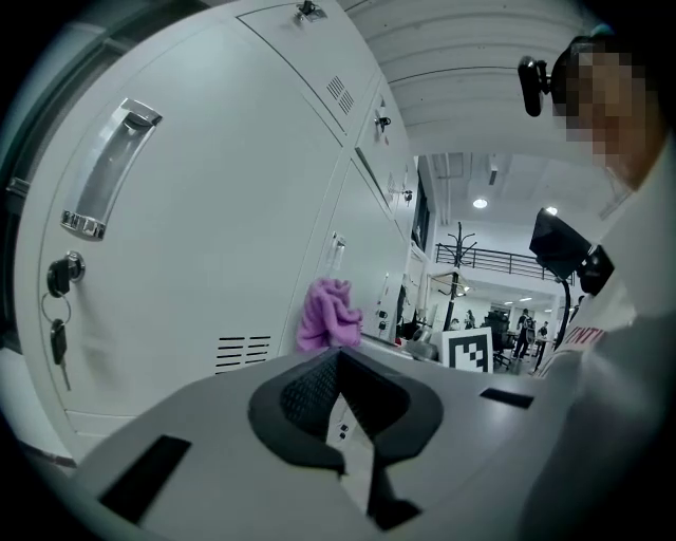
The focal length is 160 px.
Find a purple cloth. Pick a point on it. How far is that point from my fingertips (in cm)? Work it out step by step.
Where the fingertips would meet: pixel (349, 343), depth ~ 11.0 cm
Purple cloth: pixel (330, 321), depth ~ 15.4 cm
Forward = object depth - fingertip depth = 15.4 - 11.0 = 4.4 cm
Right of the fingertips ~ -1.7 cm
Down from the fingertips ~ -0.1 cm
Straight-line distance = sqrt(forward**2 + right**2 + down**2) = sqrt(4.4**2 + (-1.7)**2 + (-0.1)**2) = 4.7 cm
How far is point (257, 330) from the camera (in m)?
0.171
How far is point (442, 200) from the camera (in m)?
4.907
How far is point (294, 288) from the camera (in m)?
0.212
